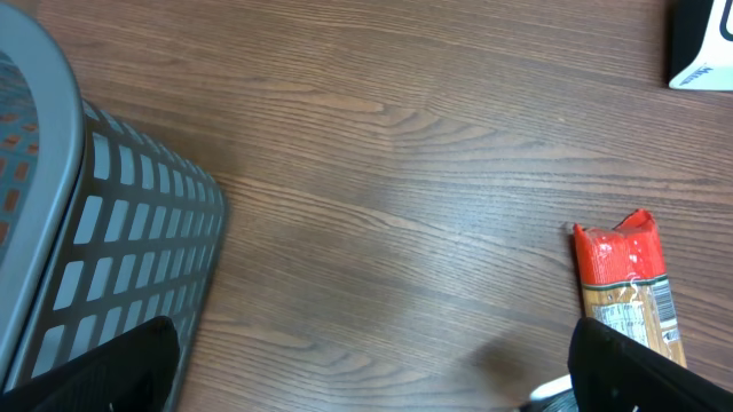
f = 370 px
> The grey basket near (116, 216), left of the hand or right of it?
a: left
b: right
a
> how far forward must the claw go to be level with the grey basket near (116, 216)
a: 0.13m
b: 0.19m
a
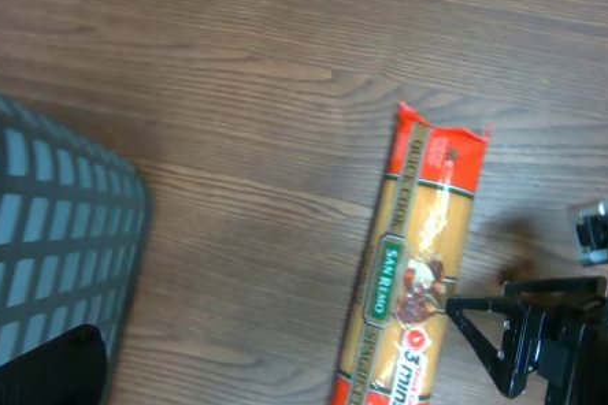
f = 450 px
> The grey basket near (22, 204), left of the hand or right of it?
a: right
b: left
b
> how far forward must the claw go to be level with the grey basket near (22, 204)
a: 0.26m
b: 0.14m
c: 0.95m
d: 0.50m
b
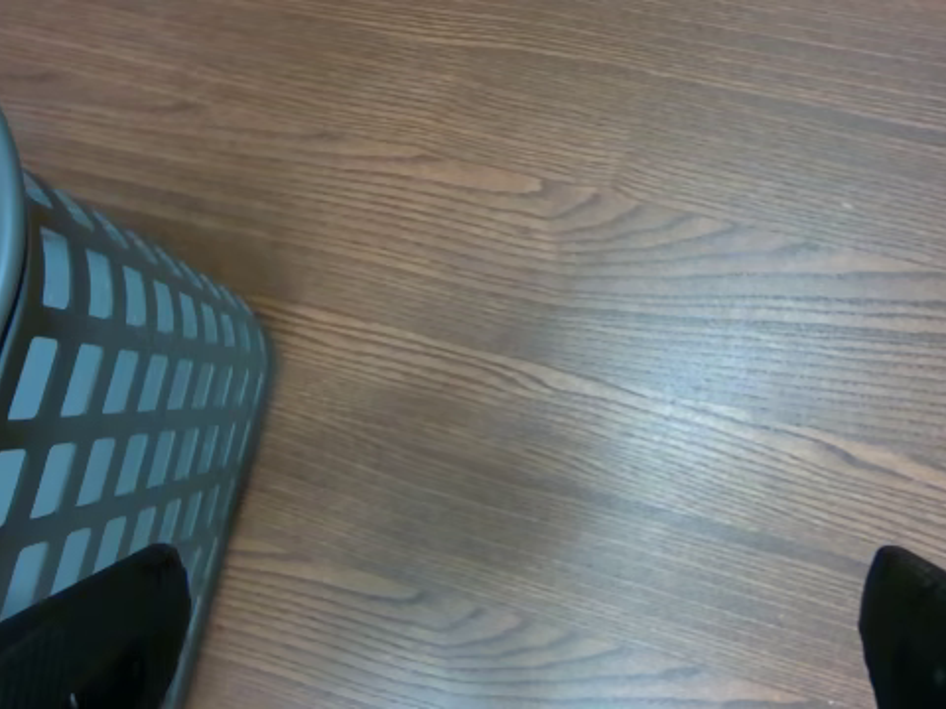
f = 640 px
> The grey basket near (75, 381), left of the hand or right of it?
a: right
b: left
b
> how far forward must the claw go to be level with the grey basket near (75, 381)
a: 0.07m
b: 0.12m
b
